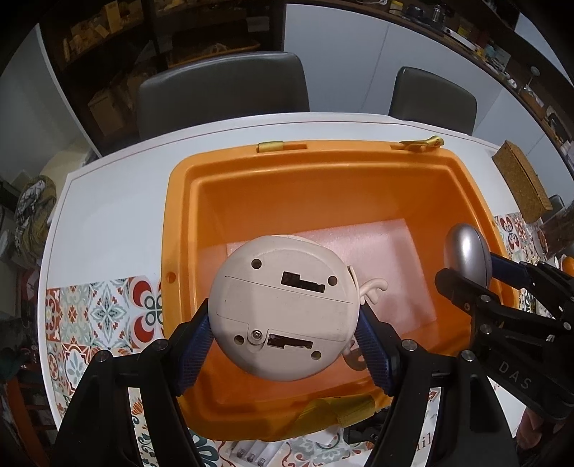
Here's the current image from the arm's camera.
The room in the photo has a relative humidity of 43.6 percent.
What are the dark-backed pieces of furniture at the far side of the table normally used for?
Sitting on
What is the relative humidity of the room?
43.6 percent
Estimate how far from the lens point <165, 77> is.
Around 30 centimeters.
If I drew a straight line from point <391, 200> to the beige round gadget seen at <283, 309>, how long would it be?
approx 21 centimeters
which one is more distant the beige round gadget seen at <283, 309> or point <391, 200>
It would be point <391, 200>.
Depth reading at point <407, 260>?
I'd estimate 27 centimeters.
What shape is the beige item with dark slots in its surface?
Round, like a disc
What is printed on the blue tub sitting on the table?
The tub on the table is orange, not blue, and no printing is visible on it.
